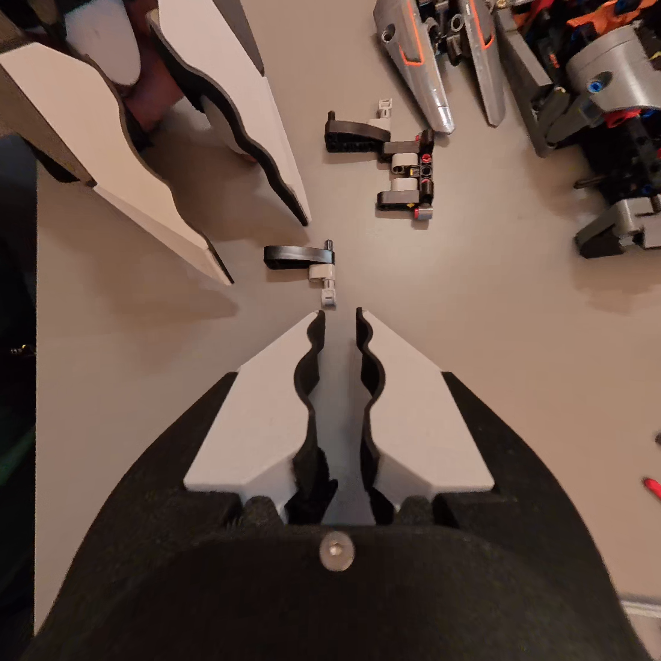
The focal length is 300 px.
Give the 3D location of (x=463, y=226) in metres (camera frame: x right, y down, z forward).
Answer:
(0.079, -0.061, 0.178)

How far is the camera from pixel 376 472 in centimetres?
7.2

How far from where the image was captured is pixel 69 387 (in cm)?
18.2

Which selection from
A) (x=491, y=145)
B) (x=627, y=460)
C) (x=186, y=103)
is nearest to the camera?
(x=627, y=460)

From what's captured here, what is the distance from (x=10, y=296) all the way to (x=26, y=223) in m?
0.091

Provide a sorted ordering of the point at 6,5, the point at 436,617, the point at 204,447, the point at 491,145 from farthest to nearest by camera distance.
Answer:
1. the point at 491,145
2. the point at 6,5
3. the point at 204,447
4. the point at 436,617

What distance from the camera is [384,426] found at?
7.5 cm

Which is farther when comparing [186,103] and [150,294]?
[186,103]

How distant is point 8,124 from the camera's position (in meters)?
0.110

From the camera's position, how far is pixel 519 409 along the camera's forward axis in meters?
0.155

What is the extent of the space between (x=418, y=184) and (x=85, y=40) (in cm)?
16.0

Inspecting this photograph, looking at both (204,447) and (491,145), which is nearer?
(204,447)

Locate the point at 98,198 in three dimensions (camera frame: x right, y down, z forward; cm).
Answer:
(-15.0, -8.6, 20.5)

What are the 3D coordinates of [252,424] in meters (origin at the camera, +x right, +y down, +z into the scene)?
(-0.019, 0.024, 0.076)

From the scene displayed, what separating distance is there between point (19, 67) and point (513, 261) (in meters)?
0.222

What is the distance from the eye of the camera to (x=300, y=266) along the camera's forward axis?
180 millimetres

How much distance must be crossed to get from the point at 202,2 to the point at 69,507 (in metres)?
0.248

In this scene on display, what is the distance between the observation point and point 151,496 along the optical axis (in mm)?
61

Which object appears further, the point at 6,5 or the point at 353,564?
the point at 6,5

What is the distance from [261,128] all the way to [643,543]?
269 mm

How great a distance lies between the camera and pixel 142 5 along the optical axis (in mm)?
135

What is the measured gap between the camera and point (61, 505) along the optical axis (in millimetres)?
169

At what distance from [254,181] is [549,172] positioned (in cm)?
17.9
